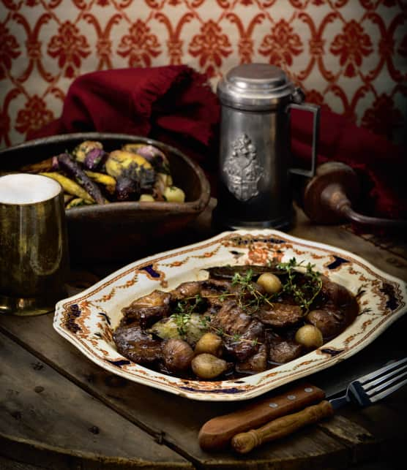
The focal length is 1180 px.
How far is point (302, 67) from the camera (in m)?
1.849
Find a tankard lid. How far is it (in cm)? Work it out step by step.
Location: (255, 87)
Opposite edges: (217, 89), (293, 84)
Size in pixels = √((293 − 217)² + (89 − 84)²) = 76 px
True size ≈ 9.0 cm
Distance from the camera = focal length × true size / size in pixels = 1180 × 9.0 / 76 = 139.7 cm
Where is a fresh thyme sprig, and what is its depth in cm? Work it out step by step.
Location: (223, 333)
Opposite edges: (200, 321), (260, 343)
Size in pixels = √((260 − 200)² + (343 − 321)²) = 64 px
True size ≈ 6.4 cm
Distance from the camera = focal length × true size / size in pixels = 1180 × 6.4 / 64 = 118.0 cm
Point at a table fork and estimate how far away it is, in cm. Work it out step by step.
Location: (328, 407)
Opposite edges: (234, 448), (405, 370)
Size in pixels = √((405 − 234)² + (448 − 370)²) = 188 px
True size ≈ 17.8 cm
Distance from the camera = focal length × true size / size in pixels = 1180 × 17.8 / 188 = 111.7 cm
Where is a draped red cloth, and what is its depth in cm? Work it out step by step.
Location: (197, 126)
Opposite edges: (68, 91), (405, 173)
Size in pixels = √((405 − 68)² + (173 − 91)²) = 347 px
True size ≈ 48.0 cm
Distance from the camera = focal length × true size / size in pixels = 1180 × 48.0 / 347 = 163.2 cm
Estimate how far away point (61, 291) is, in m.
1.282
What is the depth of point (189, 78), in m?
1.649
